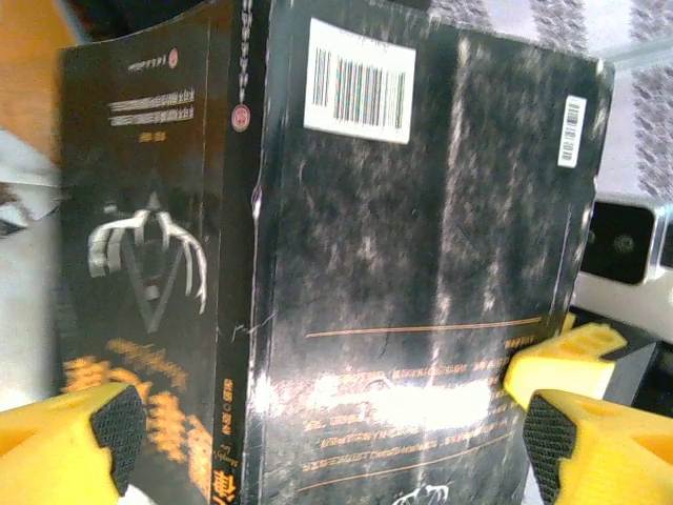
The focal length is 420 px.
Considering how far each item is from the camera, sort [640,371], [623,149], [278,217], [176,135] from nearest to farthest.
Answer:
1. [278,217]
2. [176,135]
3. [640,371]
4. [623,149]

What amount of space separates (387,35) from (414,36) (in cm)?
1.0

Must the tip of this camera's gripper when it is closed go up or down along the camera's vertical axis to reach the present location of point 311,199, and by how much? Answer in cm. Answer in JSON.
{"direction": "up", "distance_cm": 5.1}

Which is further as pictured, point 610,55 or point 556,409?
point 610,55

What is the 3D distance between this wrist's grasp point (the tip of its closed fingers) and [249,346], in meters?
0.036

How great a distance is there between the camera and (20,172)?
0.216 meters

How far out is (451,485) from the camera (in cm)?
16.8

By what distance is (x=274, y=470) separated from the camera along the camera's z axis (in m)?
0.129

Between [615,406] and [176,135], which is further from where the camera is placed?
[176,135]

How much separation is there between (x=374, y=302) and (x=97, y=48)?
16.3cm

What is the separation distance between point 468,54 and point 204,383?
0.459ft

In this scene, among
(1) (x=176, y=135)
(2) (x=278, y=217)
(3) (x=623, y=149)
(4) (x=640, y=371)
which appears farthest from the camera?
(3) (x=623, y=149)

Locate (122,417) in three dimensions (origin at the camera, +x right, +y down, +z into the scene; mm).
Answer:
(-44, 34, 87)

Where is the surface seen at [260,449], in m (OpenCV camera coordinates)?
(-0.021, 0.059, 0.126)

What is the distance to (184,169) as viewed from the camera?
0.452 feet

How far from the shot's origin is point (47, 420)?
73mm

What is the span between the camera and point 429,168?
0.137 metres

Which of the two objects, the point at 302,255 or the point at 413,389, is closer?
the point at 302,255

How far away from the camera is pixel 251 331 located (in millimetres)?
119

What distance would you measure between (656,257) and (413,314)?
142mm

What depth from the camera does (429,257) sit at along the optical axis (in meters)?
0.141

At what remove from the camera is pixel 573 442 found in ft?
0.252

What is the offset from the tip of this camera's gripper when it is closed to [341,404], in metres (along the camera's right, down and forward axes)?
(0.003, 0.014, 0.041)

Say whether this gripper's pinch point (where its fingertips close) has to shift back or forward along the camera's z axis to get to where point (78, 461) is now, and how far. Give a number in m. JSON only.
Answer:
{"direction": "back", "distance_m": 0.021}

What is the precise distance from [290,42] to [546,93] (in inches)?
3.94

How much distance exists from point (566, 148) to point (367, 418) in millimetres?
127

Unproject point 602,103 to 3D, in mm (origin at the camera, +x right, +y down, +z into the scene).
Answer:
(109, -61, 163)
